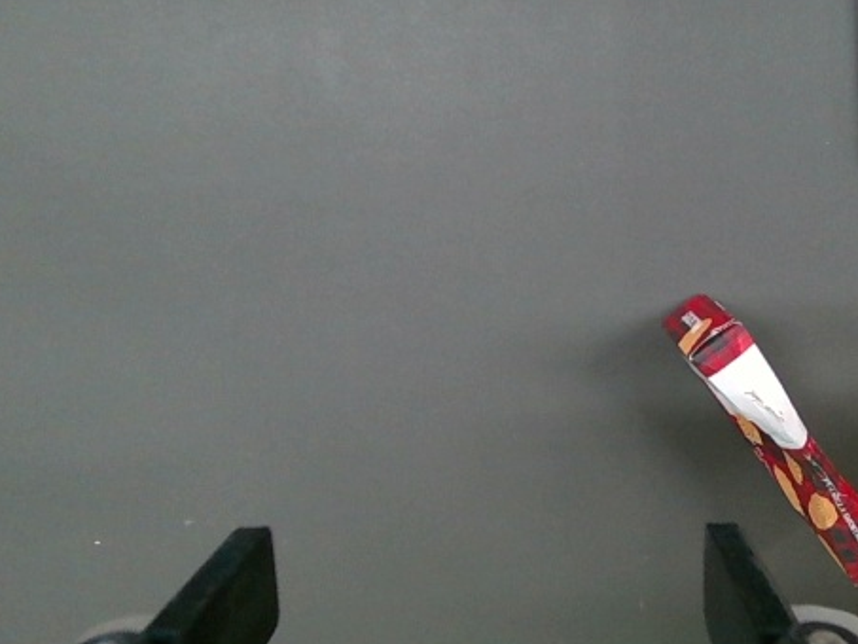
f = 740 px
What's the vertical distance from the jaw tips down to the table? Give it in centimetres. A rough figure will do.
41
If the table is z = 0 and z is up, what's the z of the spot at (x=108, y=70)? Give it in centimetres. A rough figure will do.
0
